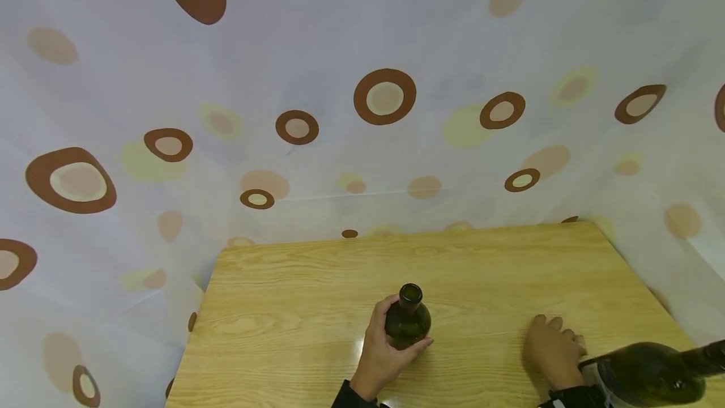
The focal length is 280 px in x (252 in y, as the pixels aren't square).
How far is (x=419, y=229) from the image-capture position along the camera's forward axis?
74.1 centimetres

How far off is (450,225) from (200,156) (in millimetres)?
605

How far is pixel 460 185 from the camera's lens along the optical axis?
24.55 inches

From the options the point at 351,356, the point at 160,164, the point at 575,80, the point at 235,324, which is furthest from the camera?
the point at 235,324

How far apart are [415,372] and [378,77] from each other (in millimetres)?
575

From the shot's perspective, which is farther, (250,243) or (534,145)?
(250,243)

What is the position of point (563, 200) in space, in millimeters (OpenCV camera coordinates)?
(495, -12, 667)

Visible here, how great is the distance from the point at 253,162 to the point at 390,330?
0.411 metres

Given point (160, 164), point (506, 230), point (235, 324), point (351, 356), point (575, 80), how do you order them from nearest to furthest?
point (575, 80)
point (160, 164)
point (351, 356)
point (235, 324)
point (506, 230)

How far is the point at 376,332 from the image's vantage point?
16.56 inches

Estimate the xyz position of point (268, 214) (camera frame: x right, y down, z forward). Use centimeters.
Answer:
(-21.2, 2.4, 67.8)

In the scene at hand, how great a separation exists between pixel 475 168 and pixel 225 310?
66.2 centimetres

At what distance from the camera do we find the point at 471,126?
1.640 ft

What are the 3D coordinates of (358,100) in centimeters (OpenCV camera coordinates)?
(0.4, -18.8, 45.5)

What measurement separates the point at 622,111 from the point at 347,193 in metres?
0.524

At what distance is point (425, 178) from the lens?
1.981ft

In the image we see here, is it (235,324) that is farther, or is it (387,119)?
(235,324)

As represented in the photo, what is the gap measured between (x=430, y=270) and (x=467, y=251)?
11.2 centimetres

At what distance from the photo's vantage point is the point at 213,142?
1.648ft

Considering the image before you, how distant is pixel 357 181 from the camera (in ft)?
1.985

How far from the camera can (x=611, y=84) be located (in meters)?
0.453

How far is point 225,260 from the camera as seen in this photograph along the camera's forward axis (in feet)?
2.448

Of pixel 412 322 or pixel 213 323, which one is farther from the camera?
pixel 213 323
